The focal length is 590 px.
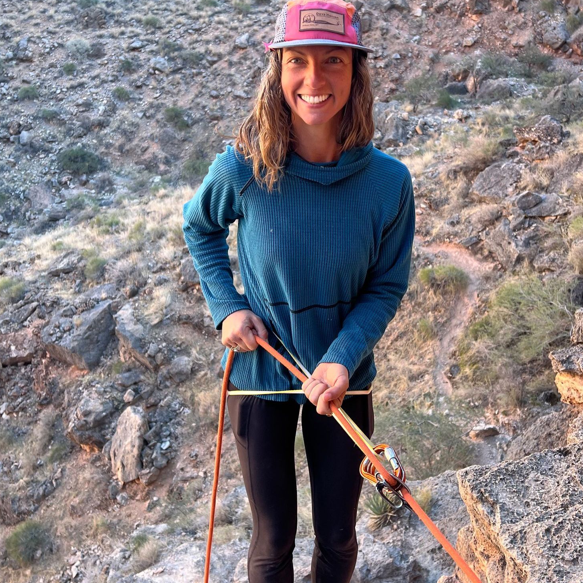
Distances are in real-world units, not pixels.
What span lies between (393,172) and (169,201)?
9657mm

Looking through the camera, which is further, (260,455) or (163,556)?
(163,556)

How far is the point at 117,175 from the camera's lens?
13599 millimetres

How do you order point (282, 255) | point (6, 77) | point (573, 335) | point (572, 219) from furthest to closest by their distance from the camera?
point (6, 77) → point (572, 219) → point (573, 335) → point (282, 255)

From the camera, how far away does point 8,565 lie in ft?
18.7

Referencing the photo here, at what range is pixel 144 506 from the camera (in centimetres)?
574

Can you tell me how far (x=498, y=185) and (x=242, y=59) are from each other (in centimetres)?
1033

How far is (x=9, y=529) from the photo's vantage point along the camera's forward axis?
19.9ft

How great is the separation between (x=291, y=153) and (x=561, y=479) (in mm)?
1221

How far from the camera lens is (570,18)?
1343 cm

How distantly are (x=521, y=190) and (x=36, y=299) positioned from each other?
6.41 metres

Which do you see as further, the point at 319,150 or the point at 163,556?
the point at 163,556

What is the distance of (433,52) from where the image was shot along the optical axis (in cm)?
1391

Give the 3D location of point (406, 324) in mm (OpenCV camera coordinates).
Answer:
(1191, 340, 6105)

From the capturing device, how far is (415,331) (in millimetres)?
5986

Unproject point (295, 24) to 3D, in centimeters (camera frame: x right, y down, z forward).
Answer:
(1, -72, 155)

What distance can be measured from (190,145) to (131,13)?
6096 millimetres

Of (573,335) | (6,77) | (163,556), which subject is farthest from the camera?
(6,77)

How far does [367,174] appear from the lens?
1.72 m

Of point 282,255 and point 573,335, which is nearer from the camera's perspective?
point 282,255

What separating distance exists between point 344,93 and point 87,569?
16.3 feet

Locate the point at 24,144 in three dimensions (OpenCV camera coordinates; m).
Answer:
(-6.35, -3.50, 13.95)

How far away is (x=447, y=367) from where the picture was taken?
5.44m
